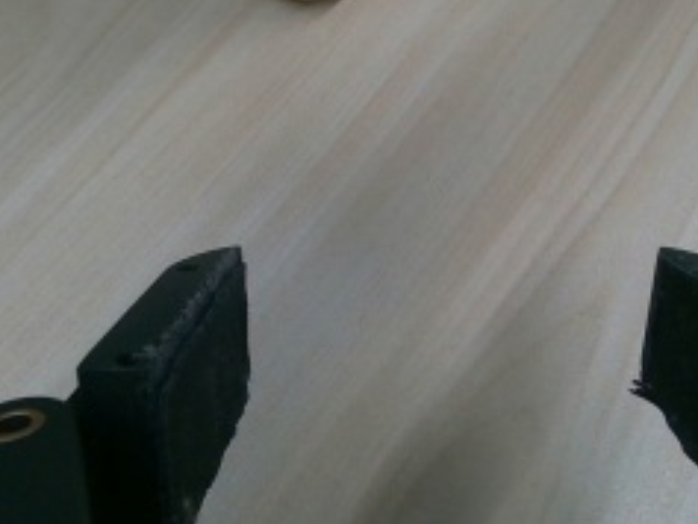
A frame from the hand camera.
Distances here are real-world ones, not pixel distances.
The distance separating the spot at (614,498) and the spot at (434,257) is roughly 6.6 centimetres.
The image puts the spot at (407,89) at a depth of 17.0 centimetres.
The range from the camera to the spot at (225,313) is 9.0 centimetres.
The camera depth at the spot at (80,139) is 17.1 centimetres.
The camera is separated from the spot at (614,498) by 13.2 centimetres.
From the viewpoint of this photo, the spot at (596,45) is 17.2 centimetres away.
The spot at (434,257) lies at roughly 15.3 centimetres from the camera.
